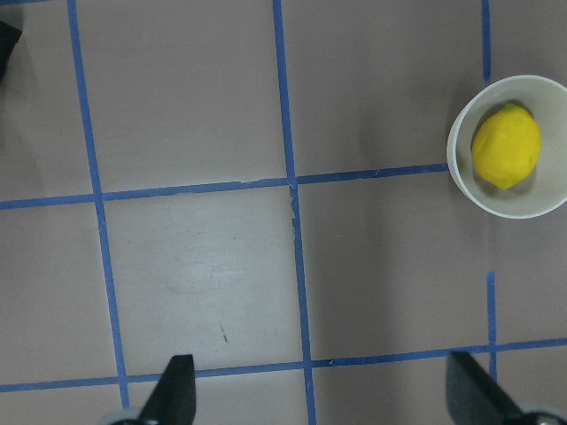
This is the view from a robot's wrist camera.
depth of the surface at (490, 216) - 51 centimeters
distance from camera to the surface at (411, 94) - 49 centimeters
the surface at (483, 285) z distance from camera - 52 centimeters
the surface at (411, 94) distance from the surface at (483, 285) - 26 centimeters
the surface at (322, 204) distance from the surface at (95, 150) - 28 centimeters
